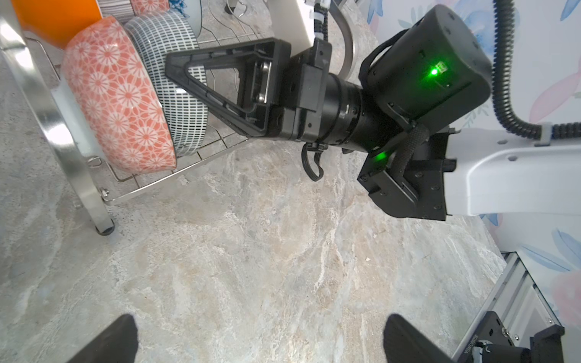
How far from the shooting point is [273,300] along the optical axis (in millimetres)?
307

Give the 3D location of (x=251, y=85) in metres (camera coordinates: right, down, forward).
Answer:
(-0.031, -0.069, 0.194)

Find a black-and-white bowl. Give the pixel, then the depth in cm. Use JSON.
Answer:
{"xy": [172, 35], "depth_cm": 17.6}

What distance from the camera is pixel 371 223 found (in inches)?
17.36

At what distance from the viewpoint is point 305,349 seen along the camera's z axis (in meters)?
0.309

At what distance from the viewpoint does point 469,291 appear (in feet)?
1.685

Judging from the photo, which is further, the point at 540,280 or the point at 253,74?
the point at 540,280

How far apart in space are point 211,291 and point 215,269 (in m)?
0.022

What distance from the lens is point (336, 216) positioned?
1.329 feet

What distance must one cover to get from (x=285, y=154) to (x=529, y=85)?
0.523m

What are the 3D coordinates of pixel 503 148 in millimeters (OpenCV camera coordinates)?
(161, -23, 214)

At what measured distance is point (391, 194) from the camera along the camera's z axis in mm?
252

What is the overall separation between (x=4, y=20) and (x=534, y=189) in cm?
34.0

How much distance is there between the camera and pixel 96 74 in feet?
0.483

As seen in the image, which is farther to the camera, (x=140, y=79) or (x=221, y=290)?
(x=221, y=290)

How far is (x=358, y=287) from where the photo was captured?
381 millimetres

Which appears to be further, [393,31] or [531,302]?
[393,31]

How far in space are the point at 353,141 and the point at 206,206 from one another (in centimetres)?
18.0
